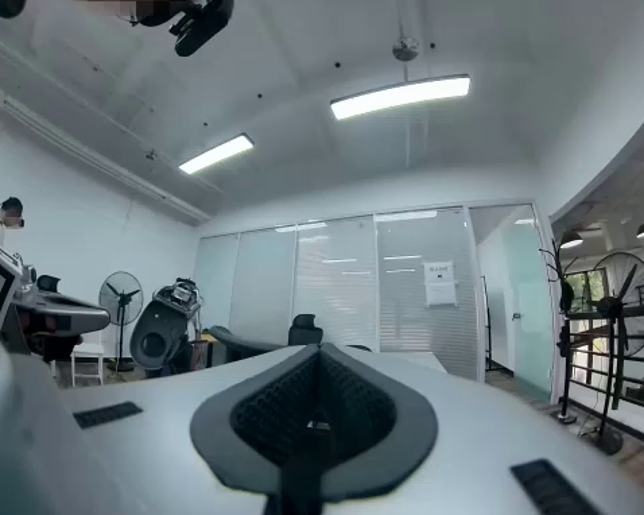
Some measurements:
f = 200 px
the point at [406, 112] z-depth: 1.93 meters
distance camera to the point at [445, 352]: 1.71 meters
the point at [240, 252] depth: 2.88 meters
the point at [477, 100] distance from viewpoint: 1.53 meters
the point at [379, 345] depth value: 1.95 meters
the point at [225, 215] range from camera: 3.21 meters
